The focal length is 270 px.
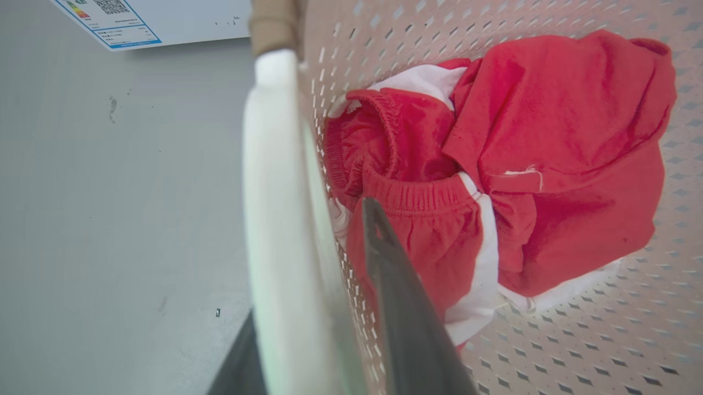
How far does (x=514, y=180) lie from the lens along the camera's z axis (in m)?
0.18

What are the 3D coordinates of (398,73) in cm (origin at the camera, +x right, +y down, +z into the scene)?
(3.5, -8.8, 20.5)

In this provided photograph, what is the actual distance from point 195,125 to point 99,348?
36.8cm

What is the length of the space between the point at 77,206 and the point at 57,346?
215 mm

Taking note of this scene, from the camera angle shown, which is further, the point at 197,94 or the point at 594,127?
the point at 197,94

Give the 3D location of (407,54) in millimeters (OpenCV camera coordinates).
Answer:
(40, -97, 194)

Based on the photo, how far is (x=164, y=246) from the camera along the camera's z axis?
0.41 m

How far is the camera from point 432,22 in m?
0.18

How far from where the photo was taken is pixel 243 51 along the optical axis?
46.2 cm

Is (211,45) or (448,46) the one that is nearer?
(448,46)

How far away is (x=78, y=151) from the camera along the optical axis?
41.7 centimetres

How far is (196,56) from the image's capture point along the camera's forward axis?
45.3cm

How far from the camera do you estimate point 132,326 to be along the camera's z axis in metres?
0.39

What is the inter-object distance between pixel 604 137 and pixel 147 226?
555 mm

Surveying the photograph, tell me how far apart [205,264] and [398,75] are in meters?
0.39

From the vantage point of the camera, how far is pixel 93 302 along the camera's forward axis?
15.36 inches

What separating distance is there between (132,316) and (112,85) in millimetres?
374

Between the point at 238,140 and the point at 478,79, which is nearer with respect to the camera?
the point at 478,79

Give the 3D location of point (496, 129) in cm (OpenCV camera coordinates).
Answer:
(9.9, -4.0, 18.4)

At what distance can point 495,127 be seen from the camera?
186mm

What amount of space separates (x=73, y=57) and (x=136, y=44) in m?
0.13
